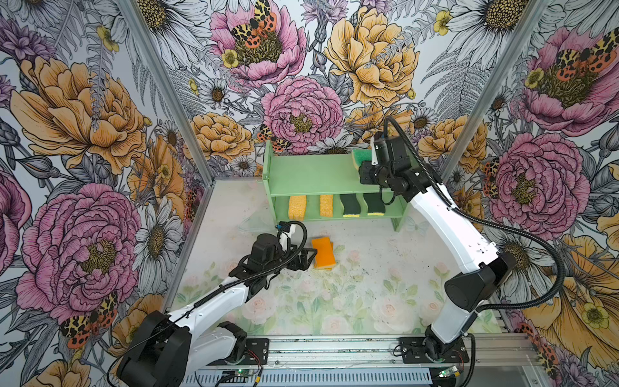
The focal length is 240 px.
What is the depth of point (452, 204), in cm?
50.0
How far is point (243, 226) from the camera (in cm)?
107.1
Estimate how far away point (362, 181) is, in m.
0.70
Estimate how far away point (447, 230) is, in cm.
49.2
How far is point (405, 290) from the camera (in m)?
0.88
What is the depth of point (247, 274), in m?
0.63
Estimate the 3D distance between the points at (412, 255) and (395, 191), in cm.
52.0
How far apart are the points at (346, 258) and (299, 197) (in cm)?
30.0
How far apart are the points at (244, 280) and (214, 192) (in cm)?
73.8
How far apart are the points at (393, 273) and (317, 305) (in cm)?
30.8
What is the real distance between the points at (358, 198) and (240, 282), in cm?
58.5
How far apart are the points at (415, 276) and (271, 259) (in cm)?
56.4
